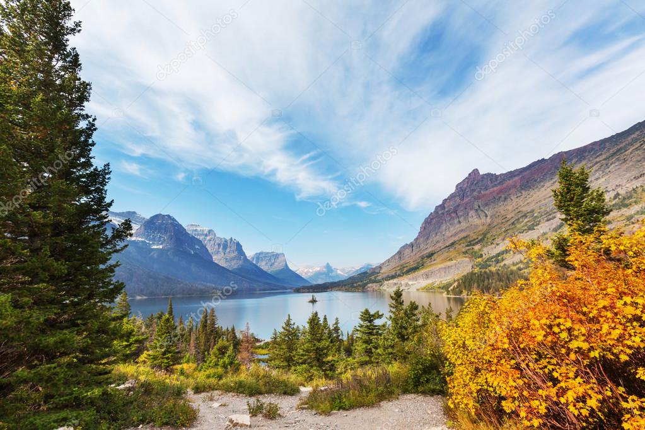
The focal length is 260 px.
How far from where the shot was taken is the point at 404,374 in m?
13.9

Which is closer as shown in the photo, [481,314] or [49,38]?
[481,314]

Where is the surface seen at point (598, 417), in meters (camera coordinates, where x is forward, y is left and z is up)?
(5.53, -5.77, -4.24)

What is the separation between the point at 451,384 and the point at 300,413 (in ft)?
22.3

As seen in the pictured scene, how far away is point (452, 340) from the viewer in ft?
27.6

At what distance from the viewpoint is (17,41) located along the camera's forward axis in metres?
10.8

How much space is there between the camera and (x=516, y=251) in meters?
7.43

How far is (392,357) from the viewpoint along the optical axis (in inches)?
1113

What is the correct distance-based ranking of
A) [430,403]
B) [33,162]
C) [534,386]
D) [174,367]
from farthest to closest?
[174,367]
[430,403]
[33,162]
[534,386]

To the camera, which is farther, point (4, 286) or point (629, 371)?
point (4, 286)

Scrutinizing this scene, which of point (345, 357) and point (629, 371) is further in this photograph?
point (345, 357)

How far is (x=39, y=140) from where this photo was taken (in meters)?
9.77

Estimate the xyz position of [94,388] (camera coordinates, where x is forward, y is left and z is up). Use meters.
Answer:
(9.27, 8.01, -6.07)

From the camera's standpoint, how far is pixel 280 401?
46.0 ft

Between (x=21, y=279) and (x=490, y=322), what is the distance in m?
14.1

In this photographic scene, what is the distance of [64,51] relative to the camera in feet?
39.6

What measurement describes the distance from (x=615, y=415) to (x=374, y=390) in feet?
30.5

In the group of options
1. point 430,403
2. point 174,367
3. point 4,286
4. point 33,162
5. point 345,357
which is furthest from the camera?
point 345,357

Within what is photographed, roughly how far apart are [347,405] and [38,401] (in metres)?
10.7

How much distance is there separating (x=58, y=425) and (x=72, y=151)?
9.82 metres

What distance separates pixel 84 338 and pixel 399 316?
30.7m

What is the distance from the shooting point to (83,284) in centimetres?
1012

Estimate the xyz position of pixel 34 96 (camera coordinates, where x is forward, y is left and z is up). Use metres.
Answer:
(10.09, 10.99, 4.52)
